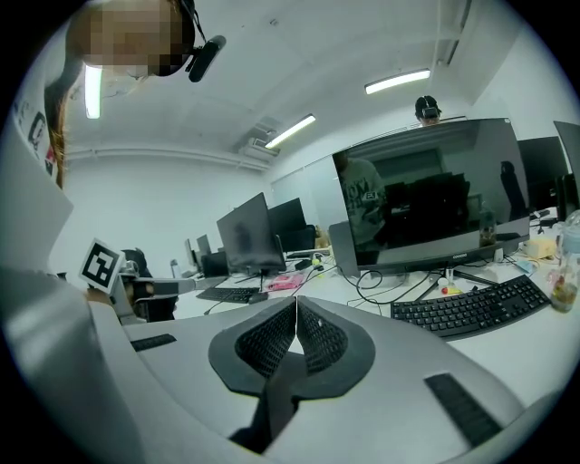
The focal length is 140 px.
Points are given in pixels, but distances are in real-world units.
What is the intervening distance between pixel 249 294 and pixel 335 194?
2.697 metres

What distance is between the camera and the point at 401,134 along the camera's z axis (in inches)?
10.05

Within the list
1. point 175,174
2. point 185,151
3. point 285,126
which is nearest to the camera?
point 185,151

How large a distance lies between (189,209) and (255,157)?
208.5 cm

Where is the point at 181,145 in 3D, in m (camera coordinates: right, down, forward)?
(-2.158, -1.630, 1.870)

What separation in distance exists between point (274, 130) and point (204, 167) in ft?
5.850

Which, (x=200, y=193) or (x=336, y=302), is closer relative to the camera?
(x=336, y=302)

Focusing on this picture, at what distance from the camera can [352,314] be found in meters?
0.077

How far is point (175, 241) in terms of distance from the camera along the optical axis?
2029 millimetres

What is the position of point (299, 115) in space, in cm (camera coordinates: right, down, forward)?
(7.5, -286.9, 277.5)

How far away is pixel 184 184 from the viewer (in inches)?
89.29

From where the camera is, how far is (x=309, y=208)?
3227 mm

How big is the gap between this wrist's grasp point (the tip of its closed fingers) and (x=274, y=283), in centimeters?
58.3

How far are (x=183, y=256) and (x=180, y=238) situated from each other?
1.067 feet

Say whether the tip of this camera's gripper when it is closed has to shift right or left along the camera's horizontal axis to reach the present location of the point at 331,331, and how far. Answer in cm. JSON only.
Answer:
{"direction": "right", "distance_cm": 2.7}

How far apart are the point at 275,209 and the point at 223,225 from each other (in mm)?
394

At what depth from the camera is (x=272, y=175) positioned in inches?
143.46

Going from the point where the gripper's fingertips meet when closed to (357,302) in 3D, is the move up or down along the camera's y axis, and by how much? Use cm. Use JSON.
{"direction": "down", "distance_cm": 17.0}

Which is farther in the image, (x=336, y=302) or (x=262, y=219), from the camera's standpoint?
(x=262, y=219)

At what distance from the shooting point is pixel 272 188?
373.4cm

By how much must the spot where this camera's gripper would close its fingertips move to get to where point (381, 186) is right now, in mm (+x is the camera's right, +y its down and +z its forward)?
(231, -173, 210)

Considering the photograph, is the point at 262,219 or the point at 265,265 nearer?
the point at 262,219

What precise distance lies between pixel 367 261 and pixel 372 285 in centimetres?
14.7

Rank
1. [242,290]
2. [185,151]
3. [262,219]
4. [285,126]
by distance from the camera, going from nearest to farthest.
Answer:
[262,219]
[242,290]
[185,151]
[285,126]

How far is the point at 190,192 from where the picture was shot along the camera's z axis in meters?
2.361

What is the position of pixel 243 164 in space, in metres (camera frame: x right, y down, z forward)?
(-1.303, -1.660, 3.042)

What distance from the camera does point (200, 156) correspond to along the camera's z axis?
221.5cm
